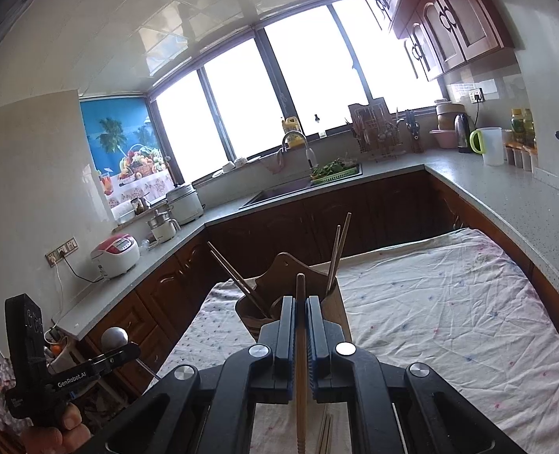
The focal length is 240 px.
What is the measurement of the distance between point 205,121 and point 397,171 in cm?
181.0

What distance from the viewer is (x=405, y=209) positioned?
3.883 ft

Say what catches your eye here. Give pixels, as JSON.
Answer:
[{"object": "light wooden chopstick", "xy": [301, 368]}]

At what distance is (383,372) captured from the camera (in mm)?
66

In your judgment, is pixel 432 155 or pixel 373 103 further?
pixel 373 103

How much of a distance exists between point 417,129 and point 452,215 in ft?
2.602

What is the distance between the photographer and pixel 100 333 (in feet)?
2.504

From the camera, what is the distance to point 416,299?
0.385 m

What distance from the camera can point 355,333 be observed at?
37.5cm

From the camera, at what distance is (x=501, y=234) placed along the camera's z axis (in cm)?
39.8

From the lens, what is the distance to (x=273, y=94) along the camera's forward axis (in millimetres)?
1861

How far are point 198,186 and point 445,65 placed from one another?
2.158 m

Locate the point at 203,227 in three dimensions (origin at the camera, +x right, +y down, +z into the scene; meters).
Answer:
(-0.518, -0.001, 1.603)

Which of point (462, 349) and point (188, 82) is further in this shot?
point (188, 82)

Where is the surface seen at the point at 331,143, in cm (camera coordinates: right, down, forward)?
(37.0, -61.8, 167.7)

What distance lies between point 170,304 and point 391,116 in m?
1.794

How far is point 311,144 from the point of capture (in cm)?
172.5
